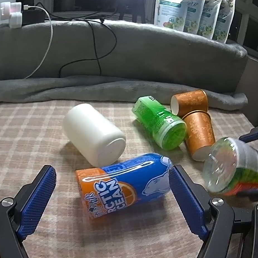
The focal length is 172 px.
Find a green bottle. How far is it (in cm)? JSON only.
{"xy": [158, 125], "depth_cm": 30.4}
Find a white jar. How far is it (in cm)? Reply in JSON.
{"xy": [94, 135], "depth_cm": 24.8}
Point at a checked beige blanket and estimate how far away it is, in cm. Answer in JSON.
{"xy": [10, 147], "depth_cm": 28.7}
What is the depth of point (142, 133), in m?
0.360
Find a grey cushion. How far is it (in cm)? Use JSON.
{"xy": [116, 53], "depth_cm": 42.0}
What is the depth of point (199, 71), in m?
0.461
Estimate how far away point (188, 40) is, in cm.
40.4
